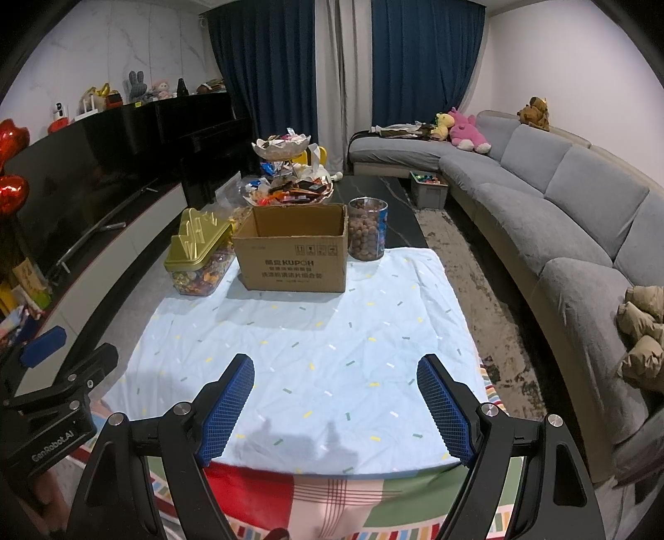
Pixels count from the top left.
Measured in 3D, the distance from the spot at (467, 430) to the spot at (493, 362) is 98.6 cm.
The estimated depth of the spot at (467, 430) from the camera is 6.7 cm.
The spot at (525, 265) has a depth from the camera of 82.5 cm.
